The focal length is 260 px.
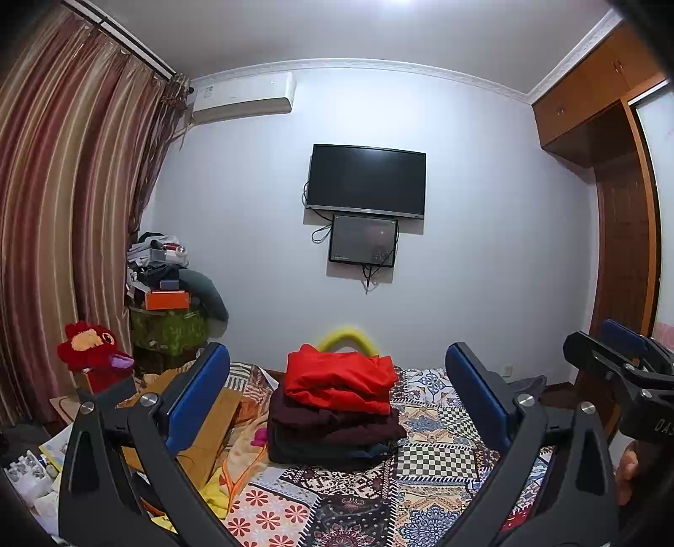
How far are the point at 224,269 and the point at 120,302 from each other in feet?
2.461

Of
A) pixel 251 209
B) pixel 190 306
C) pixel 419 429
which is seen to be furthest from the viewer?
pixel 251 209

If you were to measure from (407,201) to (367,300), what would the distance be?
0.635 m

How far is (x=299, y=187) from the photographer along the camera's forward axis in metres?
1.551

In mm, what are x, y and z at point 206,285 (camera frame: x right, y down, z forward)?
(-786, 82, 1417)

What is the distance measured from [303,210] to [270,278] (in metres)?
0.474

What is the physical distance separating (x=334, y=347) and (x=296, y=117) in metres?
1.549

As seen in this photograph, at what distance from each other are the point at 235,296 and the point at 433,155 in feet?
5.214

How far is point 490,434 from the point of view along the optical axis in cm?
6.9

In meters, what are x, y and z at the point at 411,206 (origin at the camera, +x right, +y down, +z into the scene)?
(0.437, -0.378, 1.439)

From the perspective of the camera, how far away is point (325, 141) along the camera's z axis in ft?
4.989

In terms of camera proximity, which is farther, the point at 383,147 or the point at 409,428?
the point at 383,147

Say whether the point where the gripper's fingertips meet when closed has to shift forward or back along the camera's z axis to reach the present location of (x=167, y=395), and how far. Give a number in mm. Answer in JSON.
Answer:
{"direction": "back", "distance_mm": 59}

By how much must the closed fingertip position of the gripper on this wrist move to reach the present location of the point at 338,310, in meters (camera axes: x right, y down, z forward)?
(0.007, 0.207, 1.448)

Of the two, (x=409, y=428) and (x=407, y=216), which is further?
(x=407, y=216)

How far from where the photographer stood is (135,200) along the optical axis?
136.2 cm

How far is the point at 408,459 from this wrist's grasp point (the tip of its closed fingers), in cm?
51.9

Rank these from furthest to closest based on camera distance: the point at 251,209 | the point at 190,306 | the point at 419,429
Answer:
the point at 251,209 → the point at 190,306 → the point at 419,429

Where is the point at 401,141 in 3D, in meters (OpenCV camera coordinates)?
(0.416, -0.837, 1.478)

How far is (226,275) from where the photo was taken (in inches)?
63.61

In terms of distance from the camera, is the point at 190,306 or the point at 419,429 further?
the point at 190,306

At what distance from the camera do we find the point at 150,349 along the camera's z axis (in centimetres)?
124.7

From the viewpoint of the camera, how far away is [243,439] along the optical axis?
554mm

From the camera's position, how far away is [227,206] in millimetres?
1593

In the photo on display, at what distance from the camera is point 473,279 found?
4.902 feet

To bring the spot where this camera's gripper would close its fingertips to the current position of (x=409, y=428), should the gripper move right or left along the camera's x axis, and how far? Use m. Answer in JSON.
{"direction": "right", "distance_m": 0.190}

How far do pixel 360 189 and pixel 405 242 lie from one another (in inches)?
16.43
